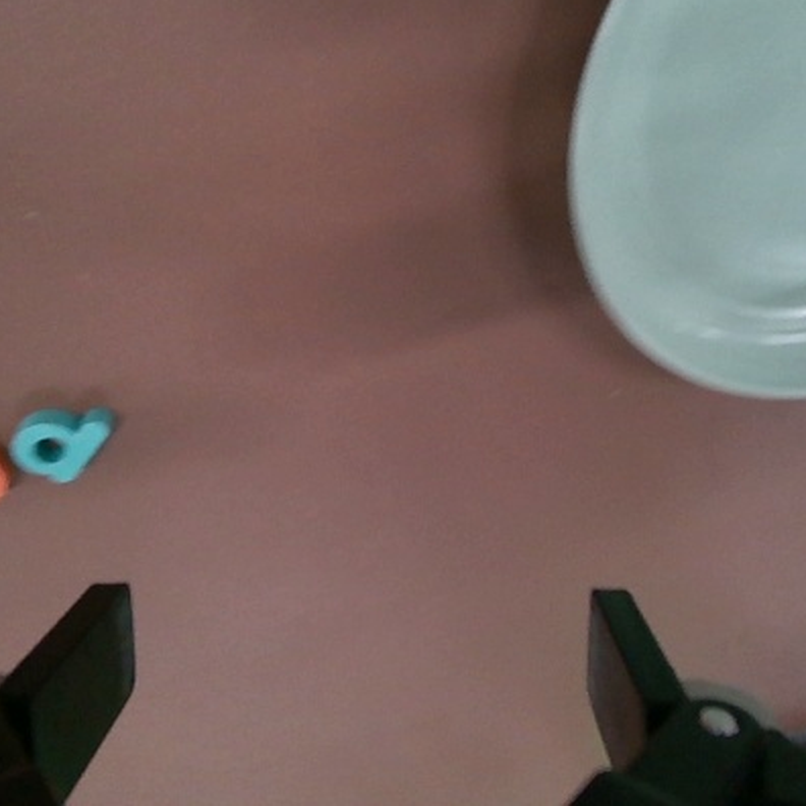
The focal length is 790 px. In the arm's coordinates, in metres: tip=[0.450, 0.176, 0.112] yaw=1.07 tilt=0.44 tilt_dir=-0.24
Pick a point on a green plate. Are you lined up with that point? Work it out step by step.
Green plate: at (741, 94)
Going straight down, the gripper lands at: (340, 318)
Gap right in the image ≈ 0.124 m
Gap up in the image ≈ 0.073 m
Image right, in the arm's axes = (cos(yaw), sin(yaw)) = (cos(1.07), sin(1.07)) = (0.480, 0.877)
Image up, in the arm's axes = (-sin(yaw), cos(yaw)) = (-0.877, 0.480)
Move = gap right × image right + gap up × image up = 0.124 × (0.480, 0.877) + 0.073 × (-0.877, 0.480) = (-0.005, 0.144) m
Target = tip + move = (0.450, 0.176) + (-0.005, 0.144) = (0.445, 0.320) m
Distance to move = √((-0.005)² + 0.144²) = 0.144 m
Lined up (within 0.02 m)? 0.144 ≥ 0.02, so no
